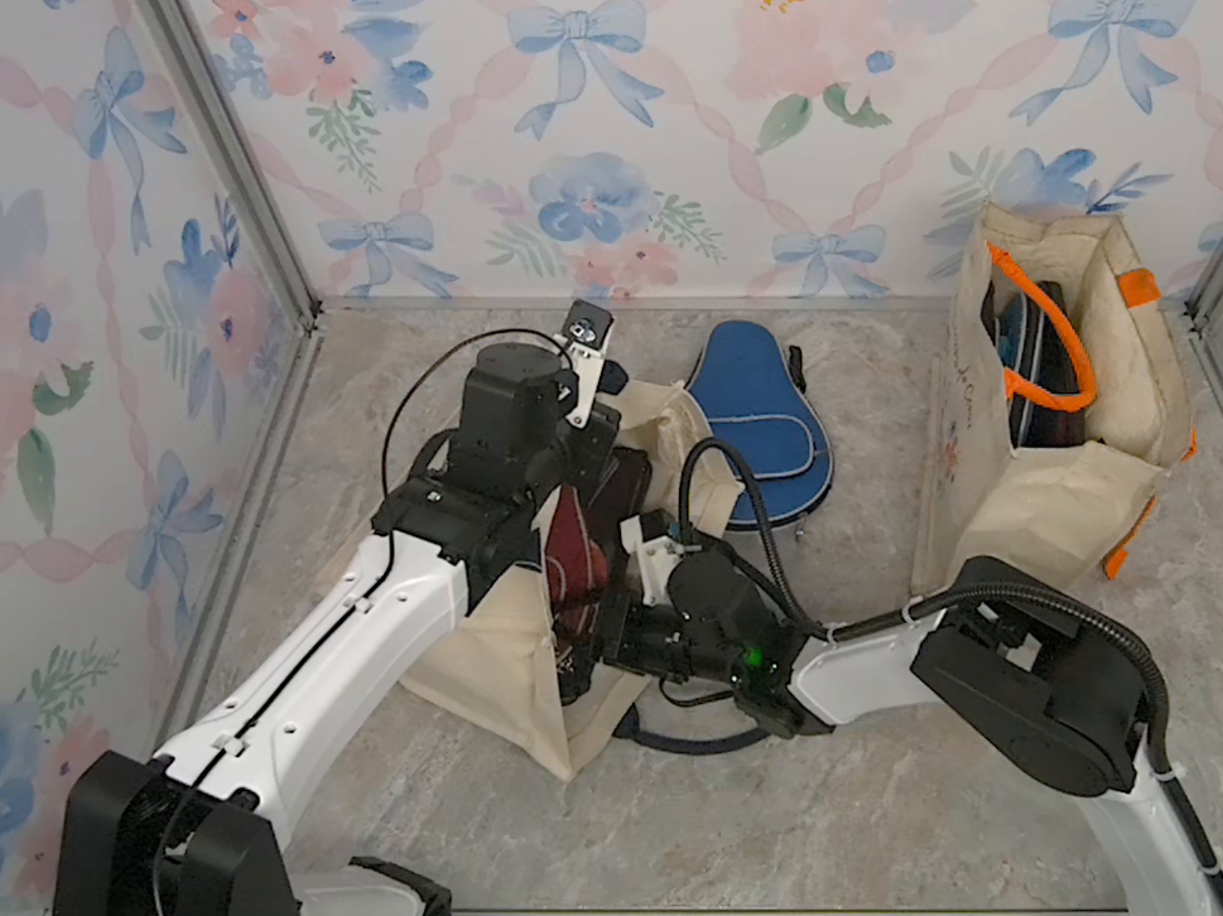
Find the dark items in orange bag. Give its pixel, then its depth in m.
(1031, 347), 0.932 m
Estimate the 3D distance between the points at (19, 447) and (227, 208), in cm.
44.0
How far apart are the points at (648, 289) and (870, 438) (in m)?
0.362
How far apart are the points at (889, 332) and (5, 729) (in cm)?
98.2
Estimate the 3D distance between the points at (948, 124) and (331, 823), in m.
0.948
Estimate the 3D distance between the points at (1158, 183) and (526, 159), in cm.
74.8
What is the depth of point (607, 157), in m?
1.092
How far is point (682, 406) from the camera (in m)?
0.899
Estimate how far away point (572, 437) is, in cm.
72.6
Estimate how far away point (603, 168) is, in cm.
110.7
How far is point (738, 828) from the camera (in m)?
0.834
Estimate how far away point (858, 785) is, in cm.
85.4
